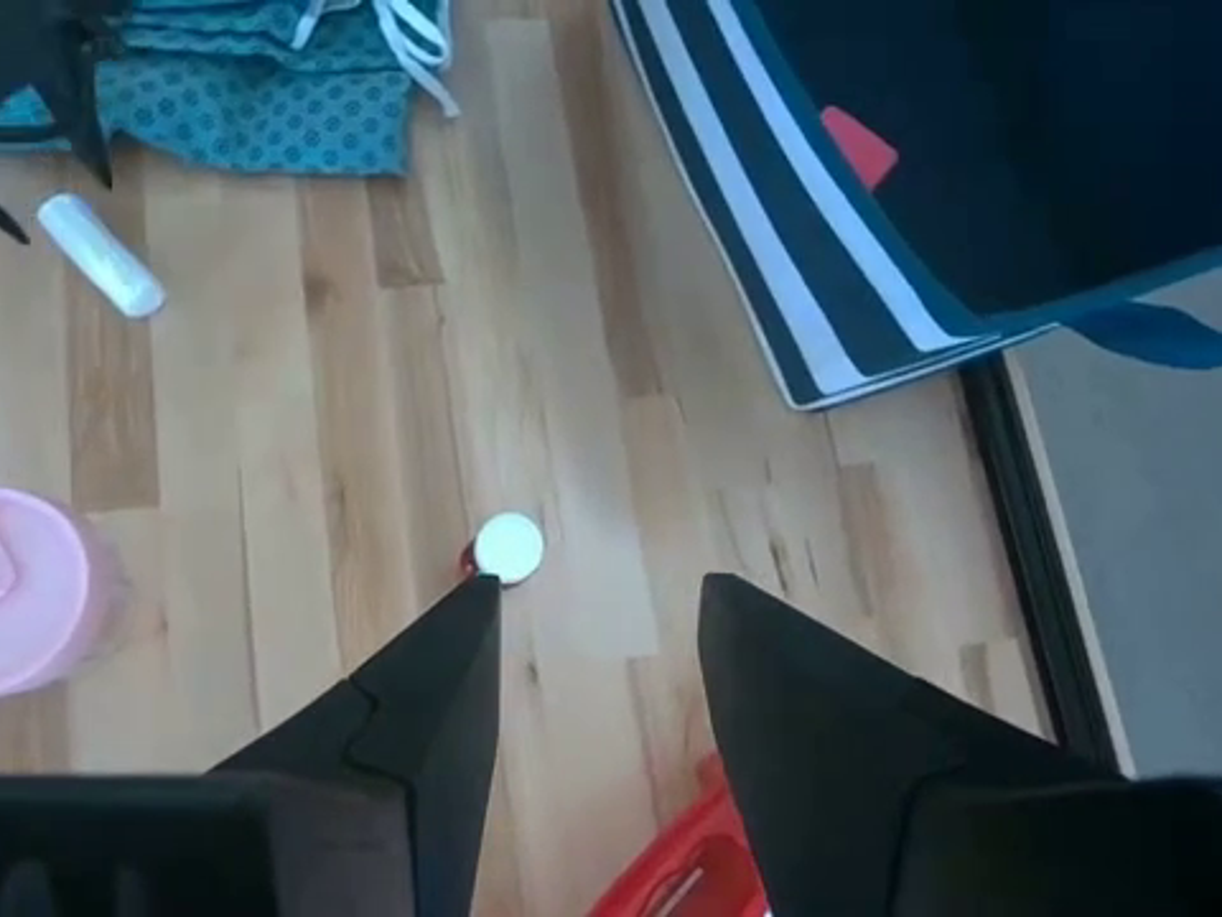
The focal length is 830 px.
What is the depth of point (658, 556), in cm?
47.1
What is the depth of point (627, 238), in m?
0.510
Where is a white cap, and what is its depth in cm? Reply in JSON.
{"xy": [70, 220], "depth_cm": 45.1}
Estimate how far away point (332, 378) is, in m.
0.470
